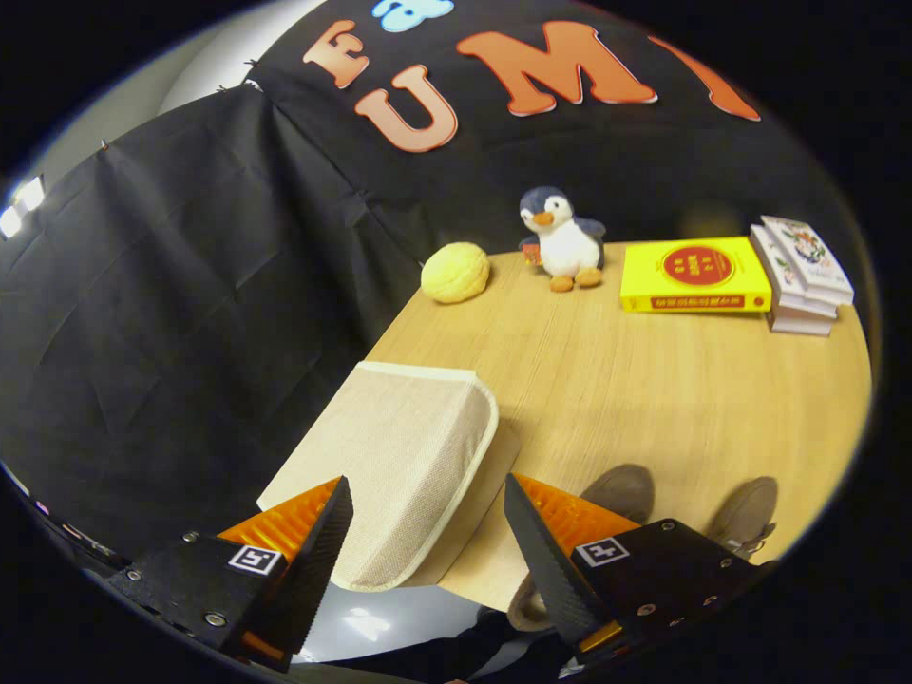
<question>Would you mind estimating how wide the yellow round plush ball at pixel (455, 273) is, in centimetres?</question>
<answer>around 15.3 centimetres</answer>
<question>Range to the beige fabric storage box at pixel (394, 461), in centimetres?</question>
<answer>around 25.4 centimetres</answer>
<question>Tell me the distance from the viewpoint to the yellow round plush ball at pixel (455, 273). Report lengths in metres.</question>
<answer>around 0.651 metres</answer>
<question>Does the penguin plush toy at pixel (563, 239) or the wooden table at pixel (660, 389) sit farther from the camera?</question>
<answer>the penguin plush toy</answer>
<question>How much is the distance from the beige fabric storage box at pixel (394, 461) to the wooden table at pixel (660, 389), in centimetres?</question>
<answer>around 34.7 centimetres</answer>
